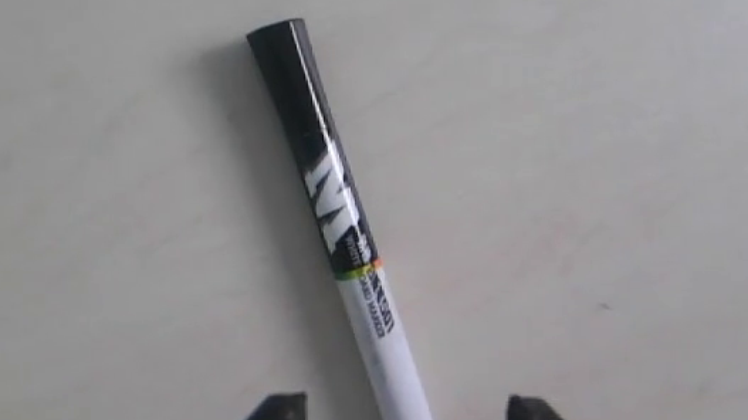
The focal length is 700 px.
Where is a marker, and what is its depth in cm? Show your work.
Pixel: (352, 246)
Endpoints: (328, 255), (373, 240)
Size in pixels = sqrt((373 - 328)^2 + (255 - 240)^2) = 47 px
Physical size: about 1.5 cm
Depth = focal length * physical size / size in pixels = 700 * 1.5 / 47 = 22.3 cm
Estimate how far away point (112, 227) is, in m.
0.206
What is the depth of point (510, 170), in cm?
22.8
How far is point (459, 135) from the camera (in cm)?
22.2
